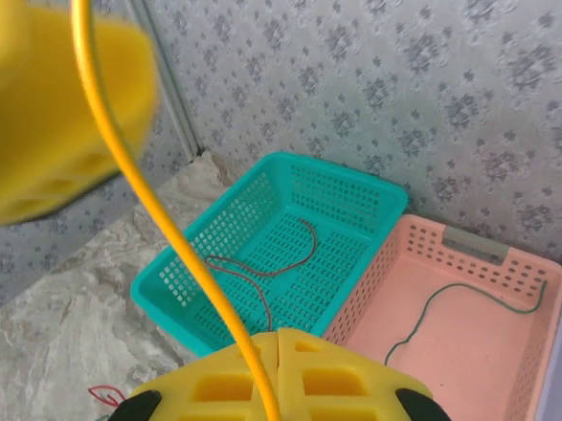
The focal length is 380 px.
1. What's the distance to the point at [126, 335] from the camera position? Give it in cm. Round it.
57 cm
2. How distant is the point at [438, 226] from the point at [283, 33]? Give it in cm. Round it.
36 cm
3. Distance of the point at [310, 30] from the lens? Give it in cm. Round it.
52 cm
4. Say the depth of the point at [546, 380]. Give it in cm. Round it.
37 cm
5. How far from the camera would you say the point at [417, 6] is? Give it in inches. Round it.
16 in
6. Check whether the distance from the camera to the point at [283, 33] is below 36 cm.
No
